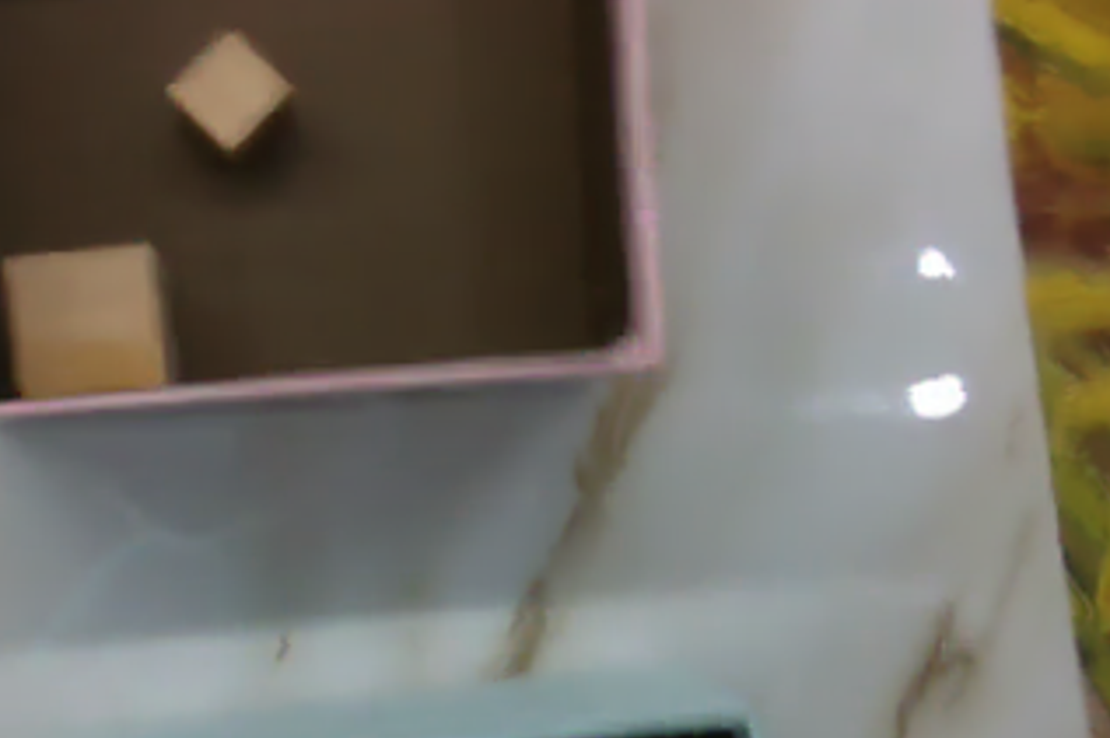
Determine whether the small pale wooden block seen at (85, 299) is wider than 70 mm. No.
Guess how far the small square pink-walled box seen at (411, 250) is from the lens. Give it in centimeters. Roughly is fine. Roughly 37 cm.
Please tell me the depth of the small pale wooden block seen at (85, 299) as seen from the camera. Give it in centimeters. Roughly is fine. That's 33 cm.
